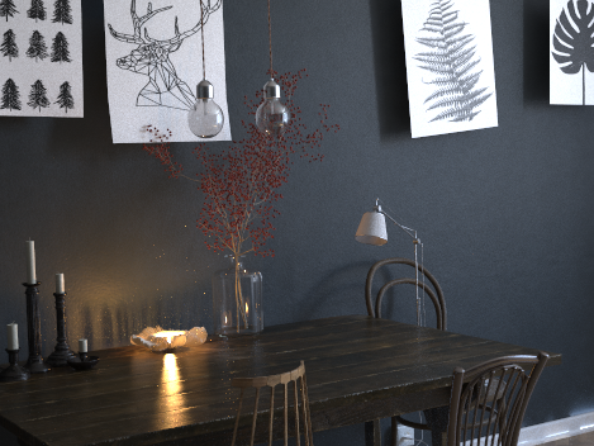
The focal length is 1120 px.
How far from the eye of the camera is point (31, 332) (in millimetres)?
3523

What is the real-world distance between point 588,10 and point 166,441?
9.86 feet

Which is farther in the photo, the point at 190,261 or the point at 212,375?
the point at 190,261

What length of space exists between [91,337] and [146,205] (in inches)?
19.8

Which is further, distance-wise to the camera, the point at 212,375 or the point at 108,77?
the point at 108,77

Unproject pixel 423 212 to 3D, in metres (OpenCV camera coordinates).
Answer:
(0.53, -0.05, 4.71)

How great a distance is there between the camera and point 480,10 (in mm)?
4704

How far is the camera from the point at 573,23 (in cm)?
497

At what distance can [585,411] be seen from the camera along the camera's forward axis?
5257 millimetres

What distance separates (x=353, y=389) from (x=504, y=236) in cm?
205

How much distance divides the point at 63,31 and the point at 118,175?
1.79ft

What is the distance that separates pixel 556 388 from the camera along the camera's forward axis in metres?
5.15

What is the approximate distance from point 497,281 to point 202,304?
1.44 metres

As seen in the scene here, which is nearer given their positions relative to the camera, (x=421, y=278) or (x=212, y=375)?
(x=212, y=375)

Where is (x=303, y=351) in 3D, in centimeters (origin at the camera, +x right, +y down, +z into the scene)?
(2, 42, 367)

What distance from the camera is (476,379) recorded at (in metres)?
2.96

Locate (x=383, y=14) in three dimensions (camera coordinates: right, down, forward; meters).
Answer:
(0.35, -0.85, 4.56)

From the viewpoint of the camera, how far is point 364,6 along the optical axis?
4.51 m

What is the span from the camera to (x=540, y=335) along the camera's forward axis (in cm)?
509

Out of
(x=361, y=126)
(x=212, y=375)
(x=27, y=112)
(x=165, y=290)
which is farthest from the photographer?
(x=361, y=126)

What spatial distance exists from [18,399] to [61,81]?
1.15 m

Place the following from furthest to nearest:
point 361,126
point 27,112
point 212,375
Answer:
1. point 361,126
2. point 27,112
3. point 212,375

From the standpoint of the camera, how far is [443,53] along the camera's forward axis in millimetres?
4614
